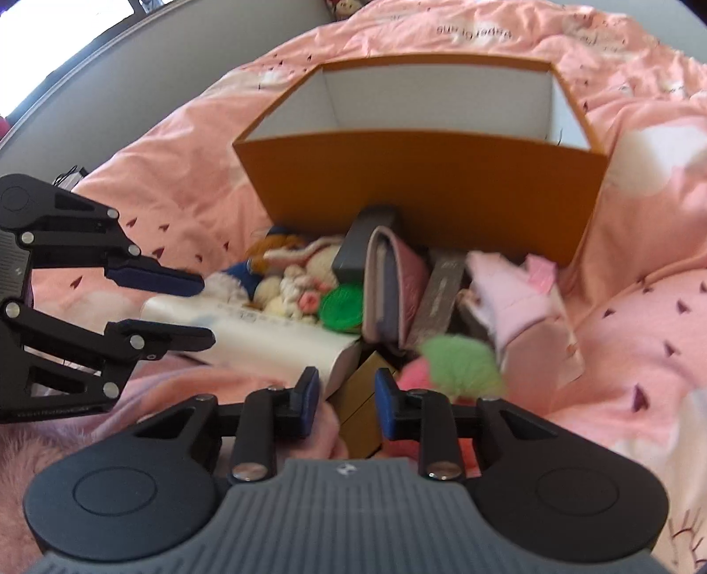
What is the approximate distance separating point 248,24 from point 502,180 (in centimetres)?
193.9

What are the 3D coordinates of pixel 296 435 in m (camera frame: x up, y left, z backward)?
(-0.043, 0.016, -0.097)

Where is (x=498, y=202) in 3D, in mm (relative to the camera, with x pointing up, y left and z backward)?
(68, -108, -215)

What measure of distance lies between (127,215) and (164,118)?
1.37 metres

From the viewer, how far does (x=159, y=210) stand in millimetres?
307

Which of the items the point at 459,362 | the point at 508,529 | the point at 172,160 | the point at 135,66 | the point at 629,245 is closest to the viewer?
the point at 508,529

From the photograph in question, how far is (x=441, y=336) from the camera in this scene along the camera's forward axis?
0.18 metres

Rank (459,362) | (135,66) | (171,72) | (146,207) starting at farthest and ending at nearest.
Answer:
(171,72)
(135,66)
(146,207)
(459,362)

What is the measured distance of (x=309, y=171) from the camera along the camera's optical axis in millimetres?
254

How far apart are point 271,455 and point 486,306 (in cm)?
14.9

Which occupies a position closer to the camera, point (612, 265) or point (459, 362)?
point (459, 362)

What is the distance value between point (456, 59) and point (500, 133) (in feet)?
0.38

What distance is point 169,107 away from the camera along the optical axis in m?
1.22

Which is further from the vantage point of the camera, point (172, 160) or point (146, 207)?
point (172, 160)

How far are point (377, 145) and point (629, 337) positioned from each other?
0.21 metres

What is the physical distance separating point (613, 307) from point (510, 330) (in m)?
0.12

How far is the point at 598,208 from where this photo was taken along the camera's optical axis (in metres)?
0.23

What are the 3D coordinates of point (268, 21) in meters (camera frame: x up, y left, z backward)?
(1.615, 0.469, -1.396)

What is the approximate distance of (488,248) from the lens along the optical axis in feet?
0.85

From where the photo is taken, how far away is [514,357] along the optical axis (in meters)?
0.14

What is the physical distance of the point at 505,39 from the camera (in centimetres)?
48.4

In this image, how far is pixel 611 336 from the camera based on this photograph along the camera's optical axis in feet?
0.50
